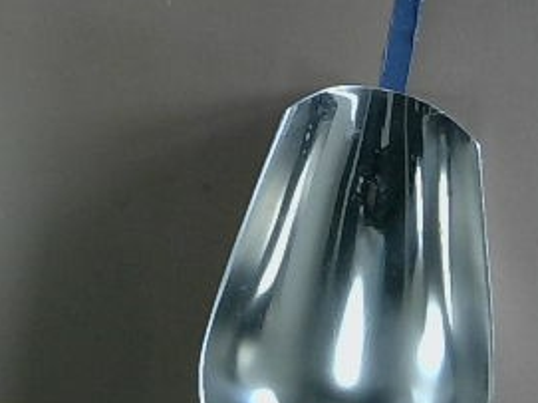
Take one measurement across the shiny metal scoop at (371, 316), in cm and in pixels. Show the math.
True size ≈ 9.6 cm
Edges: (223, 272), (491, 353)
Size in pixels = √((491 - 223)² + (353 - 272)²) = 280 px
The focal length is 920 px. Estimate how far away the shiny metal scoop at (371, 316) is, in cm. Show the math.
Depth = focal length × true size / size in pixels = 920 × 9.6 / 280 = 31.5 cm
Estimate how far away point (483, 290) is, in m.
0.32
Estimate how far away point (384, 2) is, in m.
0.34
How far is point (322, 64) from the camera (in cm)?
34.8
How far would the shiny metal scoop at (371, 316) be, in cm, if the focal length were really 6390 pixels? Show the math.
Depth = focal length × true size / size in pixels = 6390 × 9.6 / 280 = 219.1 cm
